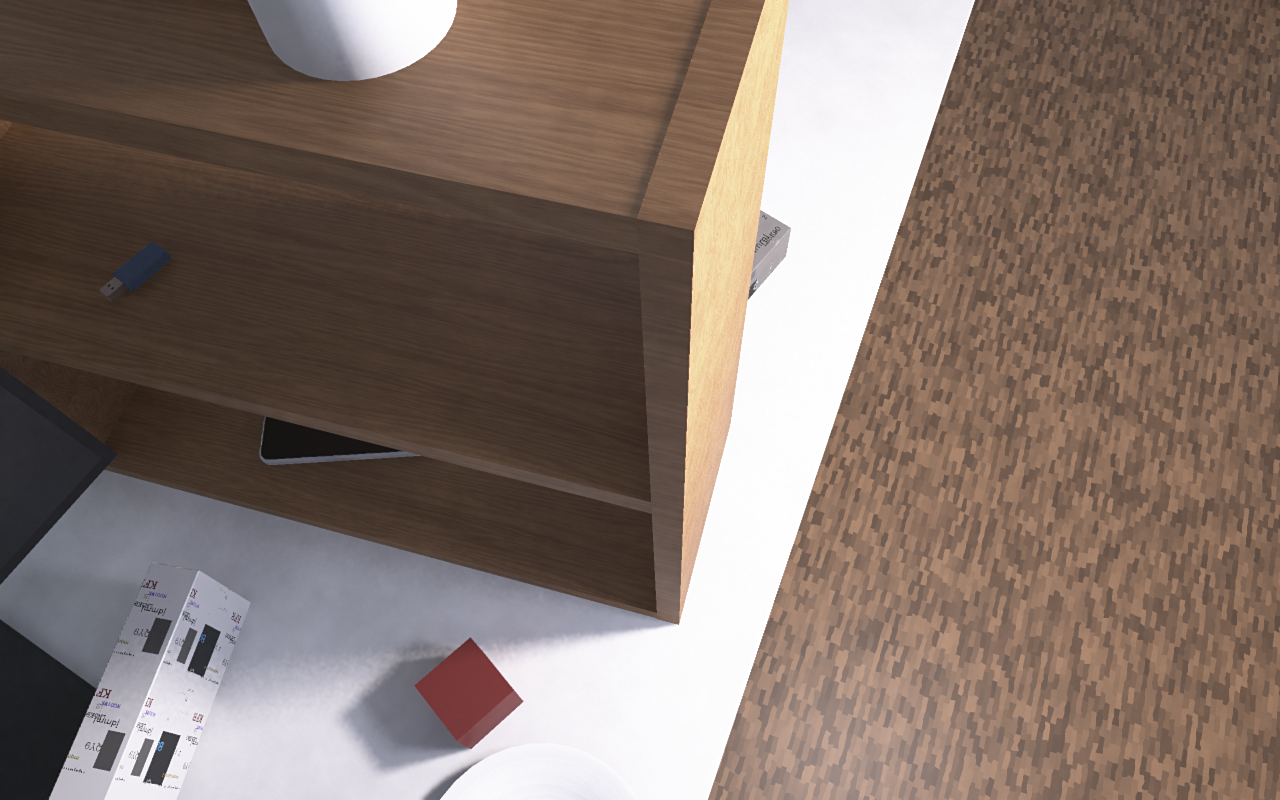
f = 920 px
Looking through the camera, the plug seen at (136, 271) is about 55.0 centimetres away.
The block seen at (468, 694) appears at a camera distance of 64.3 centimetres.
Out of the surface at (12, 737) and the surface at (233, 67), closest to the camera is the surface at (233, 67).
The surface at (1160, 14) sits 210.9 centimetres from the camera.
From the camera's viewpoint, the farther of the surface at (38, 726) and the surface at (936, 454) is the surface at (936, 454).
From the plug seen at (136, 271) to the block seen at (468, 694) it is 34.9 centimetres.
The camera depth at the surface at (453, 677) is 64.9 centimetres.
